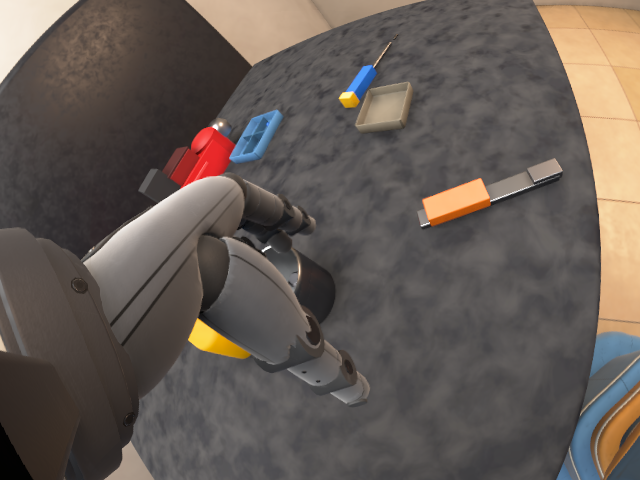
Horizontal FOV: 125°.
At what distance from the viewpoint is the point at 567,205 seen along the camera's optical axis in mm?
286

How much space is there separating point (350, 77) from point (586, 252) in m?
0.674

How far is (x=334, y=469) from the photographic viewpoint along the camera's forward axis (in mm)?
308

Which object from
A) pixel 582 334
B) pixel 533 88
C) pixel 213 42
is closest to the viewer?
pixel 582 334

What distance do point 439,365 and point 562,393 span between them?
0.516 feet

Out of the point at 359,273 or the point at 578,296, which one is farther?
the point at 359,273

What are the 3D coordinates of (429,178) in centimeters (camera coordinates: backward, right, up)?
(-43.0, 17.2, 9.7)

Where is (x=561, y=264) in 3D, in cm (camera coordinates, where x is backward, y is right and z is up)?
(-26.8, 29.2, -3.0)

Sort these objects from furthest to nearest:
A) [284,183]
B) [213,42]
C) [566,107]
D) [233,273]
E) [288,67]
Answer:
[213,42], [288,67], [284,183], [566,107], [233,273]

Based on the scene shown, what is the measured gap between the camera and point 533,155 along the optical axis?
34.0 cm

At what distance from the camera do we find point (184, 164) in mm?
743

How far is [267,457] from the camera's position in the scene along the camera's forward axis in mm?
364

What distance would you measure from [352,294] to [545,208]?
301 millimetres

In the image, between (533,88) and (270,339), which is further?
(533,88)

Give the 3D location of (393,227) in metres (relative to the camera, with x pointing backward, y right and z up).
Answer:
(-0.430, 0.111, 0.019)

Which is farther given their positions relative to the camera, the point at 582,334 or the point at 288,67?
the point at 288,67

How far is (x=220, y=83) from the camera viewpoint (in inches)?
53.26

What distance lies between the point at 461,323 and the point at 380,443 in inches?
7.13

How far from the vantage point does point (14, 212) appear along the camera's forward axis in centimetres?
67.0

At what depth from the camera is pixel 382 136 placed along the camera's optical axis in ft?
1.733

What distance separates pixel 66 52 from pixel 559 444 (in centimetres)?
173.6

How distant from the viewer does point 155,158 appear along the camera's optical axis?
114.9 centimetres

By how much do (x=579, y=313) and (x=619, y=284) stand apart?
3.005ft
